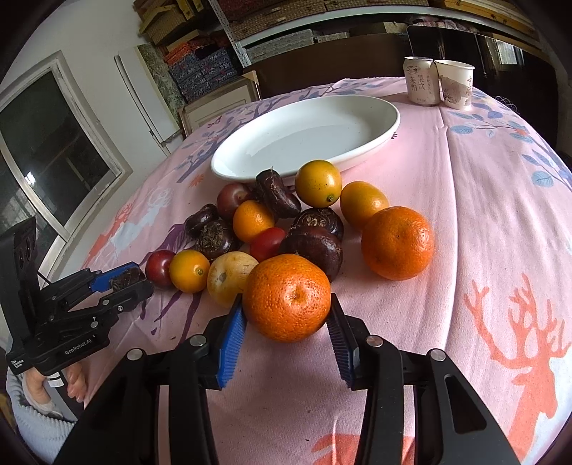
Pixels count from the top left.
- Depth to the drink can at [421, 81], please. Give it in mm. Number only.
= 242
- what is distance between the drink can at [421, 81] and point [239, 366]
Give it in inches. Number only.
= 17.8
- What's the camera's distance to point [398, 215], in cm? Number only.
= 11.5
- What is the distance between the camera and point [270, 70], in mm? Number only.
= 954
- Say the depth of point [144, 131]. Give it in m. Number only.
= 1.089
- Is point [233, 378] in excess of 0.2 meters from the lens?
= no
